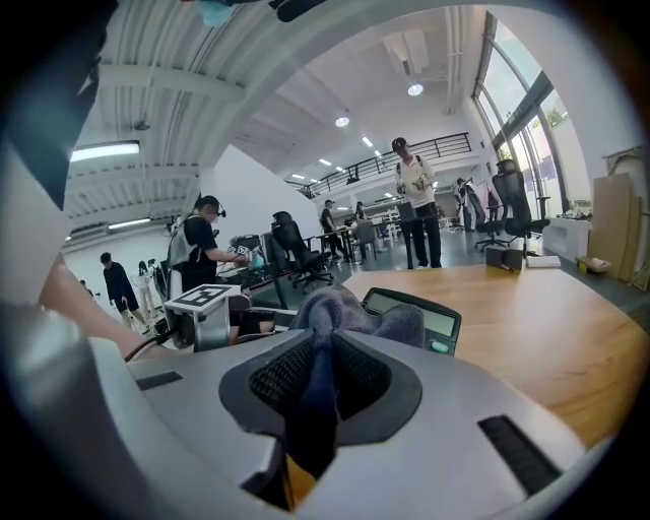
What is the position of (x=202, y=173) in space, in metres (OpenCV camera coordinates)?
(-2.274, -1.541, 2.188)

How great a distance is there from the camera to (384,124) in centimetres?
478.4

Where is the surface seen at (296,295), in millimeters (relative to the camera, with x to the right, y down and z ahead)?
(-411, 561, 2125)

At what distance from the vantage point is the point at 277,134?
548.4 cm

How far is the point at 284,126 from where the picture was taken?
16.821 ft

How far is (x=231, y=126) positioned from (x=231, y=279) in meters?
1.943

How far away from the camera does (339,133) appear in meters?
5.667

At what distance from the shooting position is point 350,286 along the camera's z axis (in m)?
0.708

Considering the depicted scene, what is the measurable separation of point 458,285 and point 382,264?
258.9 centimetres

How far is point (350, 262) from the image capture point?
3.577 meters

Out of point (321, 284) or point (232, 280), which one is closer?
point (232, 280)

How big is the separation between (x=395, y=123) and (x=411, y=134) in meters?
0.778

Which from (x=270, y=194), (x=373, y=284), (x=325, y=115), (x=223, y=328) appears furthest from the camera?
(x=325, y=115)

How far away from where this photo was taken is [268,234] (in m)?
3.466

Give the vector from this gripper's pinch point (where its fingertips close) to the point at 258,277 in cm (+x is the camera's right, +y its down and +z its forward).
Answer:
(-63.9, 16.1, 130.5)

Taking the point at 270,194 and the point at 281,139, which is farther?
the point at 281,139

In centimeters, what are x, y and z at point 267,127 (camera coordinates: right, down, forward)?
(-232.5, -523.0, 492.1)

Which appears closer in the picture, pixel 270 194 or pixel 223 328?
pixel 223 328

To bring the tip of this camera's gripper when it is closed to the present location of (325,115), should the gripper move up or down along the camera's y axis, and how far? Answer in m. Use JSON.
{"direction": "up", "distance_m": 5.704}

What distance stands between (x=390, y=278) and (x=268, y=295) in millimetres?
2112

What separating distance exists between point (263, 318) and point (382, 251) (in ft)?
14.439

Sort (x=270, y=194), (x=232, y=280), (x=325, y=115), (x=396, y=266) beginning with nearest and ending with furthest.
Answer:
(x=232, y=280), (x=396, y=266), (x=270, y=194), (x=325, y=115)

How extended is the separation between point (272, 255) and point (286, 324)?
3.519 metres

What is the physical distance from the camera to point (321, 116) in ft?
16.042

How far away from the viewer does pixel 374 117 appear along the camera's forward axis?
4.719 m

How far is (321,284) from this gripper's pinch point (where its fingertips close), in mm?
2247

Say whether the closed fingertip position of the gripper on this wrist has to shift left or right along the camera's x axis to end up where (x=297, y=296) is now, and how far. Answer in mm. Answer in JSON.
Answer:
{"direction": "left", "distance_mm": 383}
